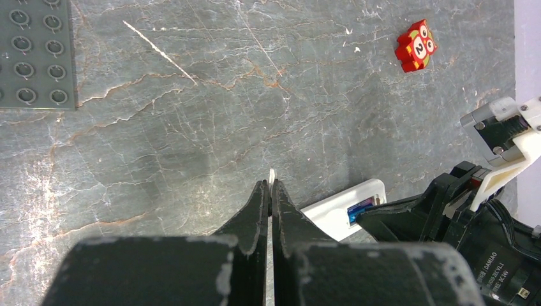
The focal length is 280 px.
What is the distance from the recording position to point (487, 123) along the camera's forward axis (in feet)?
0.581

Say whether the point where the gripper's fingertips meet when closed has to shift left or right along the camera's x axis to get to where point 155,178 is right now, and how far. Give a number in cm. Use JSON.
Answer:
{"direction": "left", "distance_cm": 9.3}

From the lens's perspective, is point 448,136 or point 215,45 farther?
point 448,136

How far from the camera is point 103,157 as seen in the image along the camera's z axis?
7.91 inches

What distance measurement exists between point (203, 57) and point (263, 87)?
2.49 inches

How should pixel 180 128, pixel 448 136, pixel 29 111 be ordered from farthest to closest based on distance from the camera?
pixel 448 136, pixel 180 128, pixel 29 111

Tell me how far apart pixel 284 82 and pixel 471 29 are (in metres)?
0.432

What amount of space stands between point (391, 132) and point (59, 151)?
0.361 meters

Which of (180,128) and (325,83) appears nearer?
(180,128)

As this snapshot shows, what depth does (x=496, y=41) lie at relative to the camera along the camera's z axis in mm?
548

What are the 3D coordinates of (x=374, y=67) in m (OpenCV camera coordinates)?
(0.130, -0.111, 0.356)

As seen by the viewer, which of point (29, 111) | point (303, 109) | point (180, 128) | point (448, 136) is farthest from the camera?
point (448, 136)

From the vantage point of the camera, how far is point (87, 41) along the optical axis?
0.196 metres

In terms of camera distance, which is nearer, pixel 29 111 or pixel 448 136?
pixel 29 111

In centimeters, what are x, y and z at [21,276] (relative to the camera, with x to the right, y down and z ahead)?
(-16.5, 8.0, 17.8)

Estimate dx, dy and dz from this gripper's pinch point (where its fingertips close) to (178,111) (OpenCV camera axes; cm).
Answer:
(-7.8, -5.4, 8.0)

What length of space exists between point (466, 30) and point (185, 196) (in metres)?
0.552

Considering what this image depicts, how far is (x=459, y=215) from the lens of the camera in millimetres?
186

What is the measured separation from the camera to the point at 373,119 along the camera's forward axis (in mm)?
354

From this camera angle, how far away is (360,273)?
0.031 m

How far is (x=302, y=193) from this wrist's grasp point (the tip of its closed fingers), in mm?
152

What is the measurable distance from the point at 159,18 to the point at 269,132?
0.136m

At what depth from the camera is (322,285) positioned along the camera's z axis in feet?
0.099

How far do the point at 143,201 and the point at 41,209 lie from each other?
0.063 metres

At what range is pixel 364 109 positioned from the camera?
0.345m

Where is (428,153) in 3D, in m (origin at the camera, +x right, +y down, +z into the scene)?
(0.237, 0.000, 0.421)

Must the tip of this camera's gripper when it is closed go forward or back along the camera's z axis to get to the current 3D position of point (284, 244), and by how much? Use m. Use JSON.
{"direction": "back", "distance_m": 0.079}
